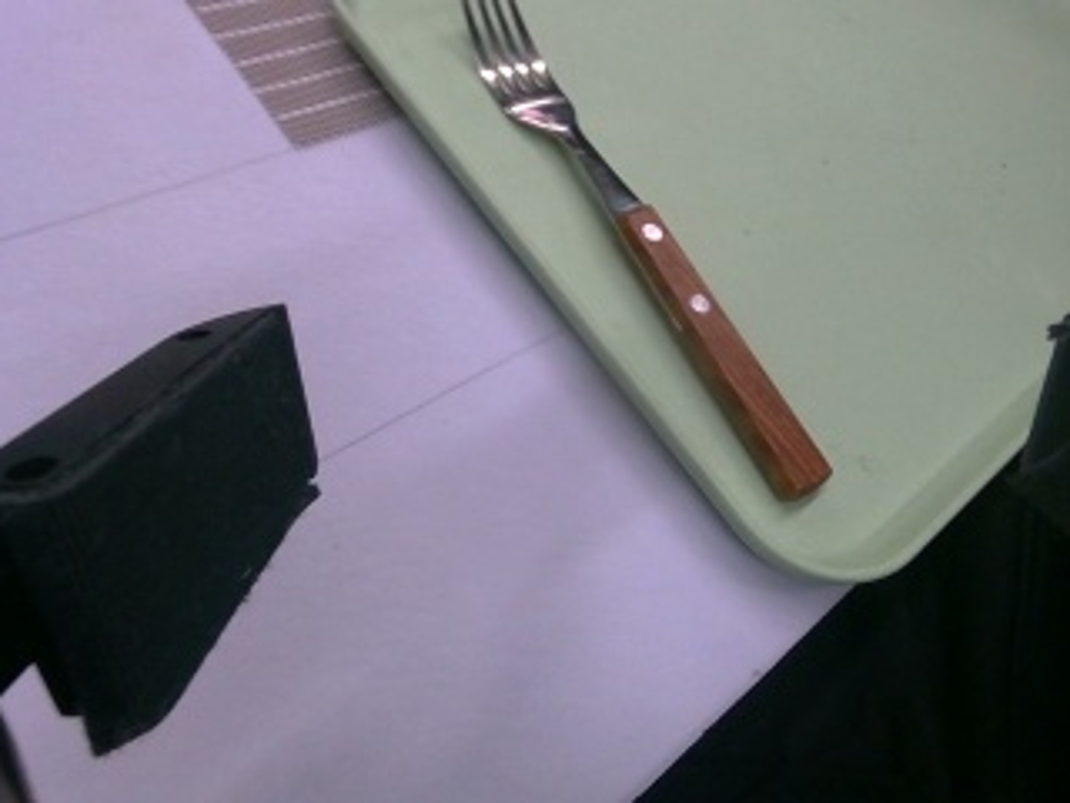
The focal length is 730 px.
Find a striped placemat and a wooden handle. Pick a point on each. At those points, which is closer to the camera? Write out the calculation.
Striped placemat: at (315, 88), depth ~ 23.0 cm
Wooden handle: at (784, 450), depth ~ 20.0 cm
Depths: 20.0 < 23.0
Closer to the camera: wooden handle
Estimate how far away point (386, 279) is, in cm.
20.6
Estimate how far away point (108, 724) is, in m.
0.06
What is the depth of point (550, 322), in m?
0.21
